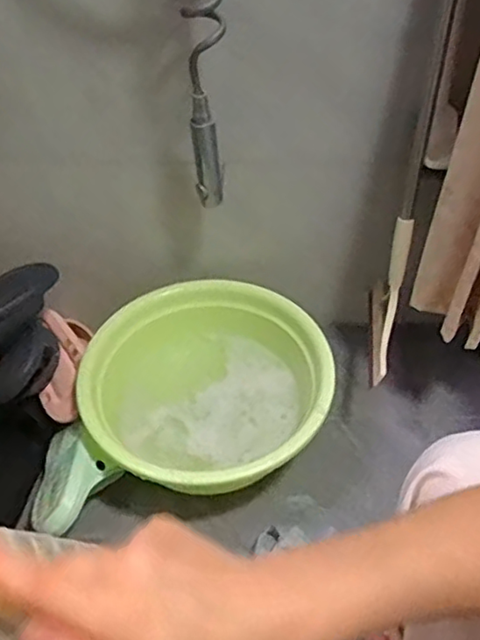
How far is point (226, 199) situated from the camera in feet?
3.266

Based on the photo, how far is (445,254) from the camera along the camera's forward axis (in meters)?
0.851

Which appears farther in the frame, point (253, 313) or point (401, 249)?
point (253, 313)

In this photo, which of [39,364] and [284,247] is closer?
[39,364]

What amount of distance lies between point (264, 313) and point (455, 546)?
27.97 inches

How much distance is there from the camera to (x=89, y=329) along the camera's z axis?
3.624 ft

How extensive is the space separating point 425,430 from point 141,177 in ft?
1.972

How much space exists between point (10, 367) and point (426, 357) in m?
0.655

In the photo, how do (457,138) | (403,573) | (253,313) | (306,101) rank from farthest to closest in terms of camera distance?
(253,313)
(306,101)
(457,138)
(403,573)

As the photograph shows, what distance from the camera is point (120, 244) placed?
3.445 feet

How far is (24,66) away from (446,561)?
0.810 meters

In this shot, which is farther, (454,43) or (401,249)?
(401,249)

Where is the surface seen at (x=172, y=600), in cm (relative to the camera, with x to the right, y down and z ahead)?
(-3.1, 12.9, 30.6)

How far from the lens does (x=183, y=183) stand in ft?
3.159

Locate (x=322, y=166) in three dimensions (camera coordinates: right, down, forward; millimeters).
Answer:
(129, -239, 958)

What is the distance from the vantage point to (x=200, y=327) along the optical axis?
1068mm

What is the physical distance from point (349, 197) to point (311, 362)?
0.268 m

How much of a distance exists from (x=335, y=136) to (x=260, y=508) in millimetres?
555

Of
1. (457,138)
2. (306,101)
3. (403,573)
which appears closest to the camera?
(403,573)

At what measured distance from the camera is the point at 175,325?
1.058 metres

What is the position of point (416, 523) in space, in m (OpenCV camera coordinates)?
(0.097, 0.111, 0.356)

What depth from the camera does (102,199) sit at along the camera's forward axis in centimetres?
100.2

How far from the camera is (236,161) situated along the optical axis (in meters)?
0.956
